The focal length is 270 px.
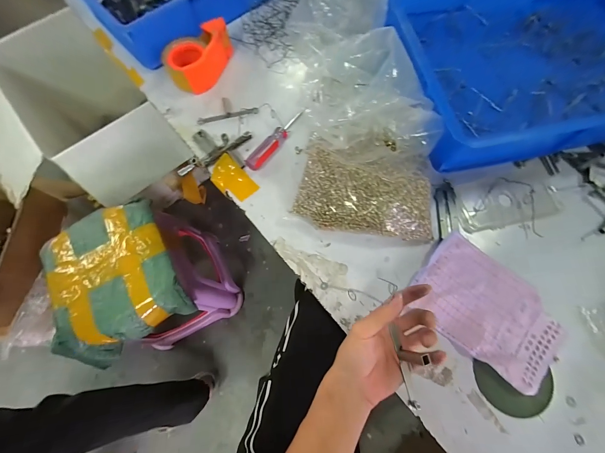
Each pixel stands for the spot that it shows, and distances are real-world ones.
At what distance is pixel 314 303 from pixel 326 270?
55mm

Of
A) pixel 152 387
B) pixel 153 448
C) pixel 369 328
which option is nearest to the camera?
pixel 369 328

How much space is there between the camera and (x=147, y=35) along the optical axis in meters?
0.501

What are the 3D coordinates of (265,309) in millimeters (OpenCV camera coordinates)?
(-146, 334, 1073)

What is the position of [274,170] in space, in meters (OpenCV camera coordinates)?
(-0.052, -0.102, 0.486)

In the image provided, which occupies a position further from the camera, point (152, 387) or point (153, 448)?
point (153, 448)

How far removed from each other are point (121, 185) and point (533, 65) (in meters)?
1.068

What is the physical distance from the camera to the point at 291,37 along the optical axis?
0.573 meters

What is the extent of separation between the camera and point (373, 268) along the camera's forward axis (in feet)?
1.377

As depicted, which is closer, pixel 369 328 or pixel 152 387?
pixel 369 328

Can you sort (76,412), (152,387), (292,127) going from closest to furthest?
(292,127)
(76,412)
(152,387)

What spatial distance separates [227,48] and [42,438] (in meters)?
0.859

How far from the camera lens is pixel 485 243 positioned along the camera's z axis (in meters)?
0.452

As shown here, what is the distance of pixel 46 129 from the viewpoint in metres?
1.007

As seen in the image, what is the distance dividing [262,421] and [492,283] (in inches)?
15.50

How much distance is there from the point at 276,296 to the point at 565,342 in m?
0.851

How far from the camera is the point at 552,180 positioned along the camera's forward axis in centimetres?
48.0

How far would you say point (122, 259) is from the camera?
663 millimetres

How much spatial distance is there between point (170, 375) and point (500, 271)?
110.0cm

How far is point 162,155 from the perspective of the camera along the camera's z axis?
2.719ft

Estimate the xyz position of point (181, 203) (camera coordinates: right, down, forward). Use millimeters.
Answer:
(-543, -105, 1200)

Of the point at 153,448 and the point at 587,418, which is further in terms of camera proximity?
the point at 153,448

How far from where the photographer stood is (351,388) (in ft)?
0.962
